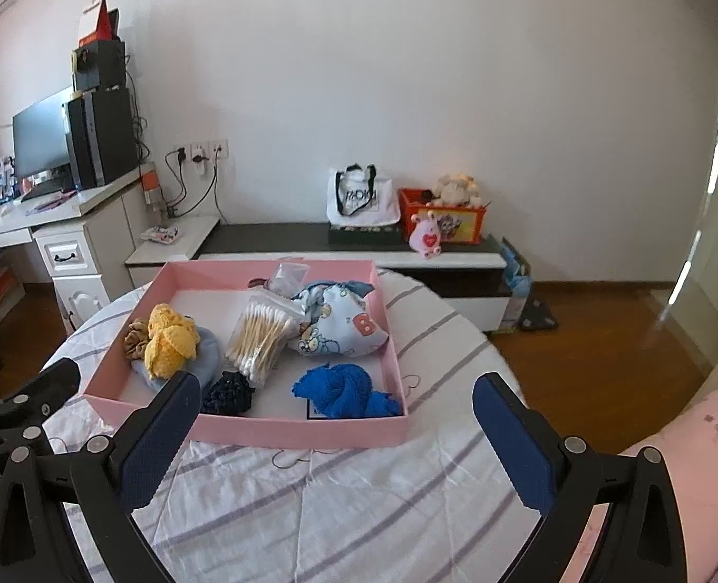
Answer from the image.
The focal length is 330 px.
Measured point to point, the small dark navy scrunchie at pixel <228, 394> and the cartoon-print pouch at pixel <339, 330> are 12 cm apart.
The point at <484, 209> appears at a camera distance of 135 cm.
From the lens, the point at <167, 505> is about 19 cm away.
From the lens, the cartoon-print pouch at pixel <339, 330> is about 31 cm away.
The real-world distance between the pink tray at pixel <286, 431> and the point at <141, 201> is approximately 143 cm.
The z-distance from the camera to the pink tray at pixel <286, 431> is 24 cm.
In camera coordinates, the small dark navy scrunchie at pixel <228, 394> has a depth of 27 cm.
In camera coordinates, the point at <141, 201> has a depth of 120 cm.
